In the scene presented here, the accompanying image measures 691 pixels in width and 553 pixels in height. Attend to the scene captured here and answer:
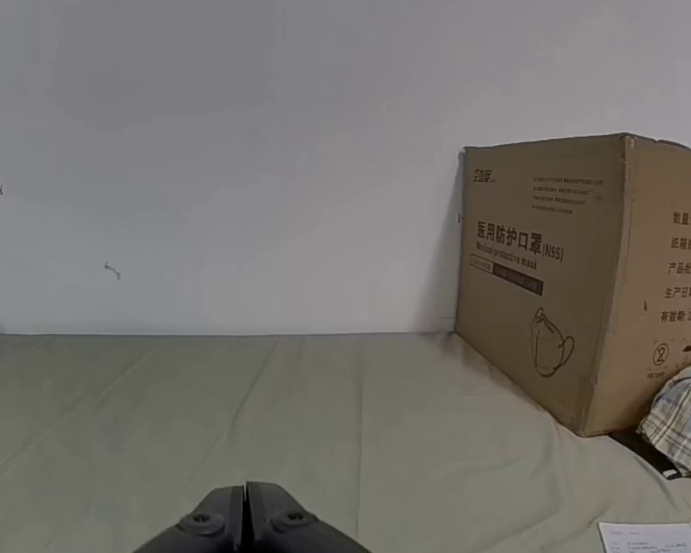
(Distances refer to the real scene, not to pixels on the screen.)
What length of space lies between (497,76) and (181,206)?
0.909 metres

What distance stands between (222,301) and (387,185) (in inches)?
20.47

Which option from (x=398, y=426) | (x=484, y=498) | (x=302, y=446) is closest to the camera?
(x=484, y=498)

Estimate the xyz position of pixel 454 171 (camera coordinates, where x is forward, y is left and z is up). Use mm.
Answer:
(1237, -295, 278)

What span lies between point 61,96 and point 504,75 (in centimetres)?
117.4

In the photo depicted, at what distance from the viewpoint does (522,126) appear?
122.8 cm

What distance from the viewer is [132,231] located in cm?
111.0

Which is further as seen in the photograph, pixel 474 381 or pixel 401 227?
pixel 401 227

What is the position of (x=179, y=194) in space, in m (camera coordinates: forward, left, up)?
(1.116, 0.409, 0.207)

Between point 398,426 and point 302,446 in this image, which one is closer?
point 302,446

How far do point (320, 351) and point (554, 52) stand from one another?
3.452 feet

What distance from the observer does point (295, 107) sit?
1.128 meters

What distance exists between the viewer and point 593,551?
0.459 m

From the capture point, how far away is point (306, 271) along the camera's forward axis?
1214 mm

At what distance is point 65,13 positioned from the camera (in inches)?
37.72

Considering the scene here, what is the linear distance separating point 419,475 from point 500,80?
103.6 cm

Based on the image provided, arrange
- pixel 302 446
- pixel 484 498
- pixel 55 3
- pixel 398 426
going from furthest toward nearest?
pixel 55 3, pixel 398 426, pixel 302 446, pixel 484 498

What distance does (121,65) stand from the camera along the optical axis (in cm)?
102.2

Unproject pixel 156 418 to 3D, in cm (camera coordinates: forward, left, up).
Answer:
(71.8, 30.7, -23.8)

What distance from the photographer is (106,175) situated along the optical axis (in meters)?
1.070

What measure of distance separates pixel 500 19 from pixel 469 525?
47.82 inches

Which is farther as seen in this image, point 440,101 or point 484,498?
point 440,101

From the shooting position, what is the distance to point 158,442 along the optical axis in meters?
0.648
